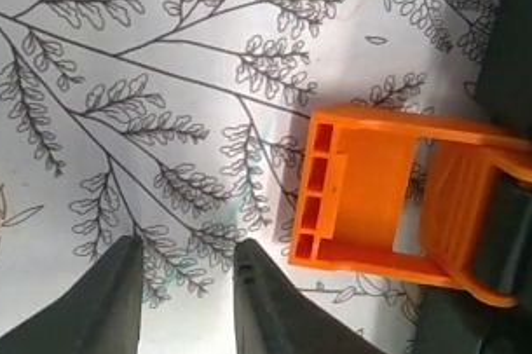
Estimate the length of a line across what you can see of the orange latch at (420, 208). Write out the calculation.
Actual span ≈ 3.6 cm
Opposite edges: (406, 280), (440, 118)
Span in the image = √((440 - 406)² + (280 - 118)²) = 166 px
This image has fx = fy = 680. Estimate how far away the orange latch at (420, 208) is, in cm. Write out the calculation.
Distance from the camera = focal length · actual span / span in the image = 680 · 3.6 / 166 = 14.7 cm
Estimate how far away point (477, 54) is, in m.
0.151
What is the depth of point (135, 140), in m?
0.141
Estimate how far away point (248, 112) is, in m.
0.144
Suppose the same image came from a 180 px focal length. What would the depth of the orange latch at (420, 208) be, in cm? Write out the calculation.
Distance from the camera = focal length · actual span / span in the image = 180 · 3.6 / 166 = 3.9 cm
